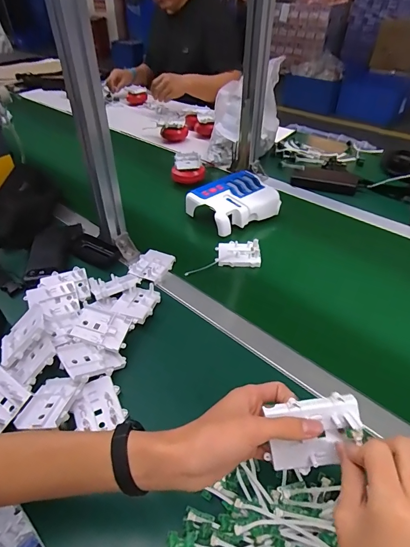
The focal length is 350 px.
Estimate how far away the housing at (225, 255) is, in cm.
70.2
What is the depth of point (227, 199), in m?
0.769
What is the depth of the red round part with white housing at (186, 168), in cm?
94.0
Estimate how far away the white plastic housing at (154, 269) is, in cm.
68.2
